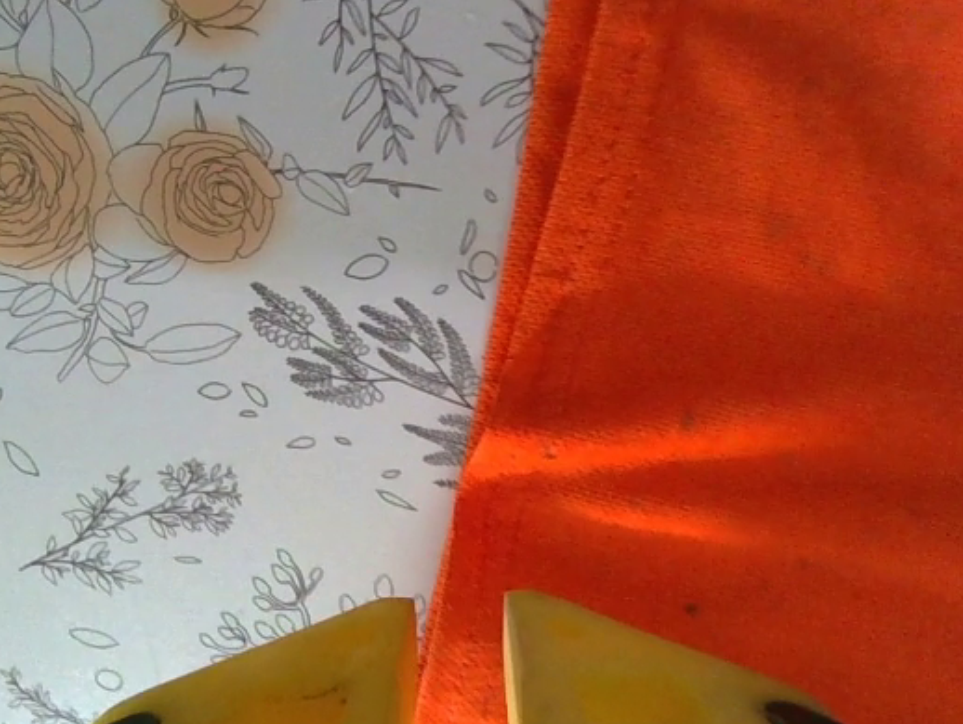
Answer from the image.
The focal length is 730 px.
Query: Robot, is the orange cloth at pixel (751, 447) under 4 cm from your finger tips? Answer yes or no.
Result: no
